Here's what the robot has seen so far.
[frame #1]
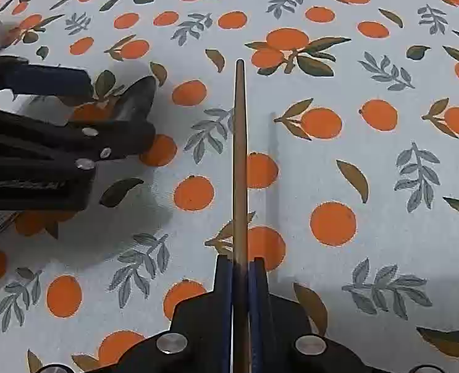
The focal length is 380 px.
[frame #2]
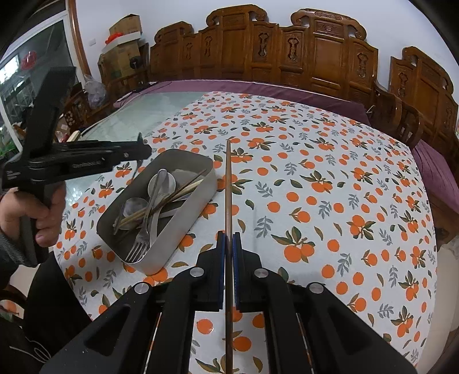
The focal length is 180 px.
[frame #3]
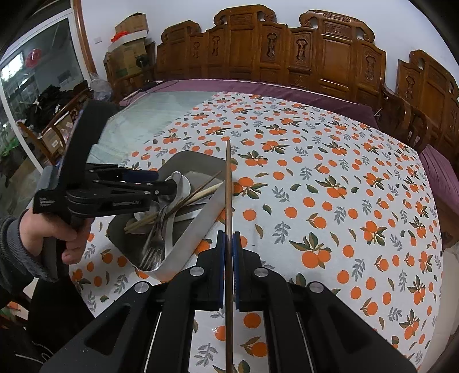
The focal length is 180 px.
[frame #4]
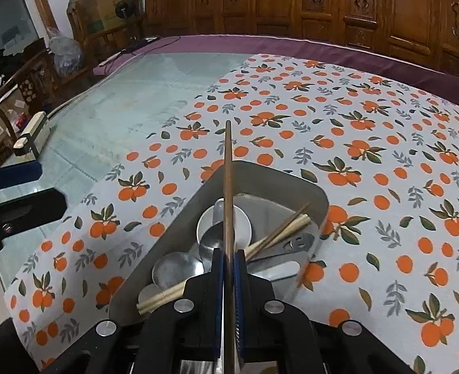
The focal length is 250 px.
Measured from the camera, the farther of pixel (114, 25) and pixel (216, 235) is pixel (114, 25).
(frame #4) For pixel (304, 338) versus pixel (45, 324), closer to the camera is pixel (304, 338).
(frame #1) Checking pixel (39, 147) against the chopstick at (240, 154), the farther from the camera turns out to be the chopstick at (240, 154).
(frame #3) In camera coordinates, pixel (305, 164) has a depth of 33.7 centimetres.
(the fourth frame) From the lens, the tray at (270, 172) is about 25.0 centimetres away.
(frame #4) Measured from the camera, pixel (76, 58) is 137.5 centimetres away.
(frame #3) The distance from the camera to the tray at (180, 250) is 20.9 centimetres.
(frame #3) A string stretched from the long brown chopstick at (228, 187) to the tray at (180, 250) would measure 11.3 centimetres.
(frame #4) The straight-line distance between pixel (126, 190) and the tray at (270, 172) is 21.4 centimetres.
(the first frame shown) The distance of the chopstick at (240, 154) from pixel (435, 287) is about 10.2 centimetres.
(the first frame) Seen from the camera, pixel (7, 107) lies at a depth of 24.4 centimetres.
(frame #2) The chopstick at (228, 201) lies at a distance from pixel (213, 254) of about 5.4 centimetres.
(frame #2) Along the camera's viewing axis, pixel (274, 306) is 5.7 centimetres out.
